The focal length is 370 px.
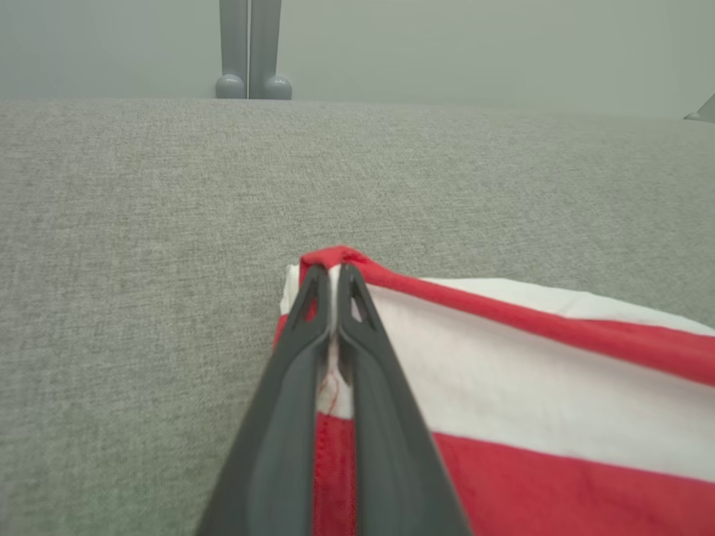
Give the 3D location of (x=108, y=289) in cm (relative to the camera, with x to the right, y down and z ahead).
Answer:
(-8.3, 0.7, 11.3)

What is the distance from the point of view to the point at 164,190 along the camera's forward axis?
14.7 centimetres

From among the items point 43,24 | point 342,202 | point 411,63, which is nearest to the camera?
point 342,202

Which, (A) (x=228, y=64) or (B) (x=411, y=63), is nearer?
(A) (x=228, y=64)

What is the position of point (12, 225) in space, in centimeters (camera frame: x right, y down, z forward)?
(-12.8, -1.5, 11.9)

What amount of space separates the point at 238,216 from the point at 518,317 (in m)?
0.112

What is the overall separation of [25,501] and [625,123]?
0.434m

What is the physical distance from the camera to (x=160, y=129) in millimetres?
175

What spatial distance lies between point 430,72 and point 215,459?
1.965 ft

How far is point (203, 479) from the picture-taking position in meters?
0.089

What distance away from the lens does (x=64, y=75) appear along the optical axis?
396 millimetres

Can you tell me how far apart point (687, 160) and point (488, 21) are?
0.355 metres

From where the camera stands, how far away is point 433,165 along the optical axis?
0.676ft

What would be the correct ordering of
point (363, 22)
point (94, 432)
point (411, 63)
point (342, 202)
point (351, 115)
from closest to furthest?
point (94, 432)
point (342, 202)
point (351, 115)
point (363, 22)
point (411, 63)

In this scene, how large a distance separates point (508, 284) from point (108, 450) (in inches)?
5.68

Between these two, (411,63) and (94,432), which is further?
(411,63)

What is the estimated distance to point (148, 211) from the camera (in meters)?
0.138

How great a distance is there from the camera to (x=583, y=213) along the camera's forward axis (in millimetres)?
205

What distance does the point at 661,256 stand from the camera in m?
0.197

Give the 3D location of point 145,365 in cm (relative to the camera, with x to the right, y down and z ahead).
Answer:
(-6.3, 2.9, 10.2)

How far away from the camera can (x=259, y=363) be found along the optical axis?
0.363 ft

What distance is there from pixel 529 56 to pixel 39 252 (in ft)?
2.272

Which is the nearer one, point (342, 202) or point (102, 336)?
point (102, 336)
